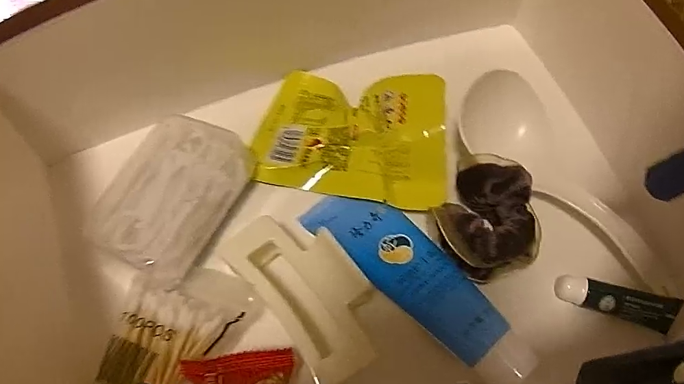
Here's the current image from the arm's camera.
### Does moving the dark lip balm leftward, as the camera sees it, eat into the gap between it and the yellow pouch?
Yes

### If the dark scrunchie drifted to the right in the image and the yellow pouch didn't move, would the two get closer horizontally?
No

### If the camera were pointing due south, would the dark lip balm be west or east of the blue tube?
West

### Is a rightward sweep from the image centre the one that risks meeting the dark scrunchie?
Yes

